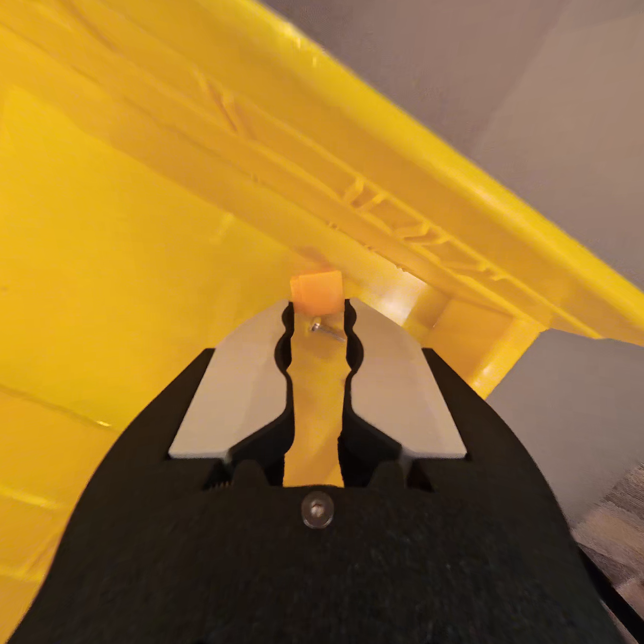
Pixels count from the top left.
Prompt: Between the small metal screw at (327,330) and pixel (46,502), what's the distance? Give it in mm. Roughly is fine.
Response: 166

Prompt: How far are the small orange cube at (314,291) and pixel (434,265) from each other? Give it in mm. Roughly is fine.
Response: 56

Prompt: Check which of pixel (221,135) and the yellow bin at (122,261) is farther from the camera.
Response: yellow bin at (122,261)

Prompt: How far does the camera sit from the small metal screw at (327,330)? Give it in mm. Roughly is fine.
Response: 161

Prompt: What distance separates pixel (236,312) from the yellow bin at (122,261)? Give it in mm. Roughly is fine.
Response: 67

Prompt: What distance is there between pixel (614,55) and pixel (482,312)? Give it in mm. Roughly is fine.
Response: 142

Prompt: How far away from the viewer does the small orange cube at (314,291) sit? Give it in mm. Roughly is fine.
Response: 135

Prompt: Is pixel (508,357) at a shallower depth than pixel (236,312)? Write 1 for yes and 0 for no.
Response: 1

